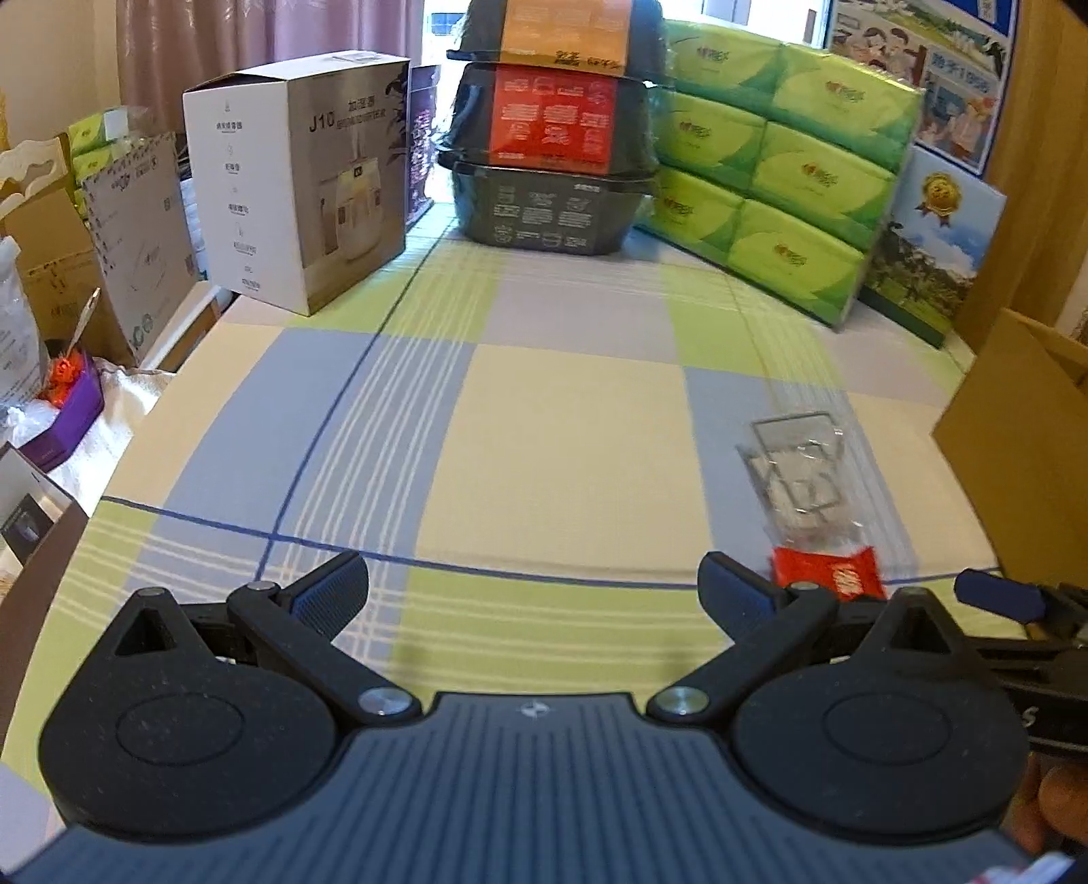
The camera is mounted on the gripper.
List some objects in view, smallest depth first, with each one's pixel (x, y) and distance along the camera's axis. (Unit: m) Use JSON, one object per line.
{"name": "red snack packet", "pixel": [856, 575], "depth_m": 0.213}
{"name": "clear plastic package", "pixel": [793, 462], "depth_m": 0.290}
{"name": "green tissue pack", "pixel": [826, 96], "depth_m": 0.311}
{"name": "black plastic food container", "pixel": [483, 24], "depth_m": 0.315}
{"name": "green tissue pack", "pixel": [847, 196], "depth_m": 0.348}
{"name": "green tissue pack", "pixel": [736, 66], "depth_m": 0.351}
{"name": "purple box", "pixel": [423, 81], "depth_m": 0.367}
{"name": "black plastic food container", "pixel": [468, 137], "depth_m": 0.377}
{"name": "green tissue pack", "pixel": [720, 143], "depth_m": 0.407}
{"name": "green tissue pack", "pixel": [805, 266], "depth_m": 0.409}
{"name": "black plastic food container", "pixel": [557, 212], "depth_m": 0.421}
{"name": "green tissue pack", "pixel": [700, 217], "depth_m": 0.464}

